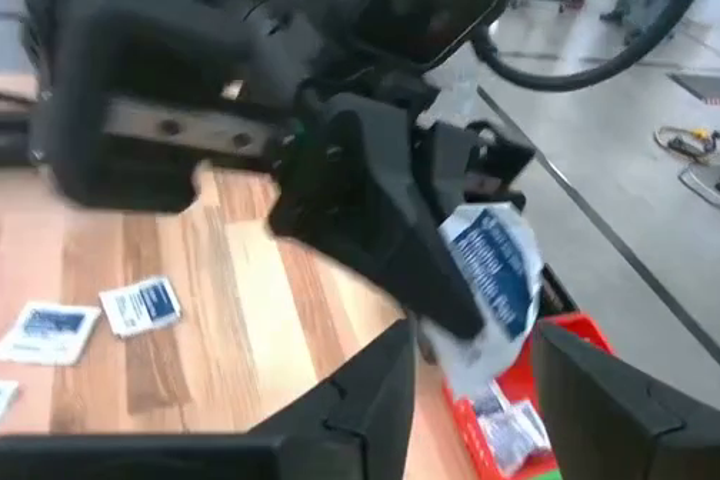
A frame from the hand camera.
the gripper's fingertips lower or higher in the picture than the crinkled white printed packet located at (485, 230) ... lower
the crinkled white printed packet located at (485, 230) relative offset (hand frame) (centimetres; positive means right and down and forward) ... [0.6, -1.3, 4.3]
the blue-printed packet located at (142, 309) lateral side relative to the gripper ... left
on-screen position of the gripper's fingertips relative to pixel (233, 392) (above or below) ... above
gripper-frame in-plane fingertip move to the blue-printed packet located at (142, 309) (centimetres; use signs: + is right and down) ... [-24.7, 11.5]
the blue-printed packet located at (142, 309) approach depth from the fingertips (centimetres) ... 24.2
